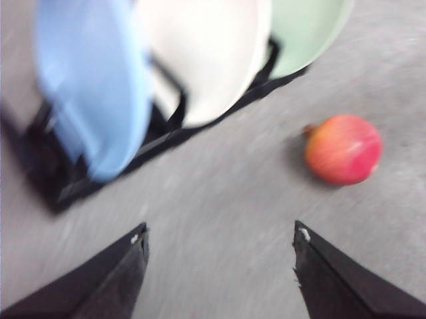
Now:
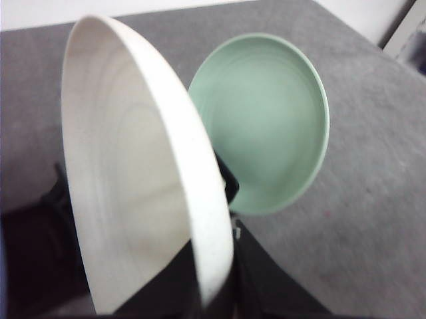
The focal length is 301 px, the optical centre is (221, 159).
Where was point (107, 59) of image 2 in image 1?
out of view
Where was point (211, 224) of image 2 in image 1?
moved
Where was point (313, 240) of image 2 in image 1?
[343, 97]
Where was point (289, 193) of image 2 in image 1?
[323, 41]
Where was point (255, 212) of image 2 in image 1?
[295, 69]
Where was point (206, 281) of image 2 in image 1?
moved
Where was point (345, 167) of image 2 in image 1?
[360, 46]
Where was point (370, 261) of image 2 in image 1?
[393, 106]
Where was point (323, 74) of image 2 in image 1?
out of view
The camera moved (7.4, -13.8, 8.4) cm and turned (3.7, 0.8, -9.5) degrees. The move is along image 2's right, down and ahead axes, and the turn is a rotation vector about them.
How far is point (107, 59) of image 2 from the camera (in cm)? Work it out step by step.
Same point in image 1: out of view, so can't triangulate
Depth ≈ 16.7 cm
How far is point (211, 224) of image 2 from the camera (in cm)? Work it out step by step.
Same point in image 1: it moved, so can't triangulate
Depth ≈ 8.6 cm
